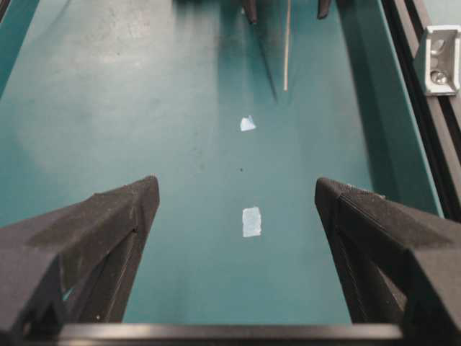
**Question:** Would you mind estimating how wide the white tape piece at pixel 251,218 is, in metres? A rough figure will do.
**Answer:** 0.01

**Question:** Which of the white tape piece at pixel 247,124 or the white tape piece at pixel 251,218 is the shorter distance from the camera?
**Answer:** white tape piece at pixel 251,218

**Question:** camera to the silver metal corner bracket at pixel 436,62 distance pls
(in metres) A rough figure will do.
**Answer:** 0.26

